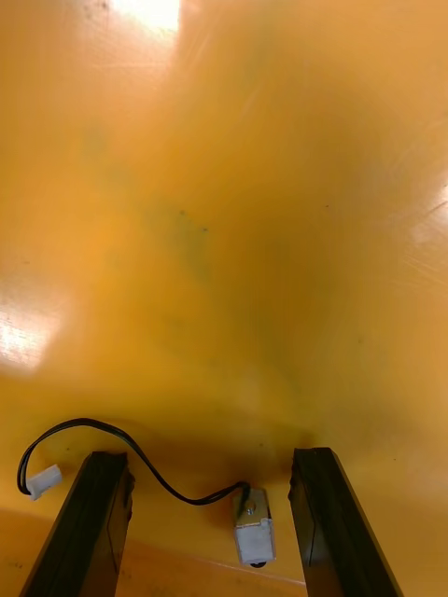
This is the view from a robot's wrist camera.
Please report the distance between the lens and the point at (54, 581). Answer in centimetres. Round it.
6
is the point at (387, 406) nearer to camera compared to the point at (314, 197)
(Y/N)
N.
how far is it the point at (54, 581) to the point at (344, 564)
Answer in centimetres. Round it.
5
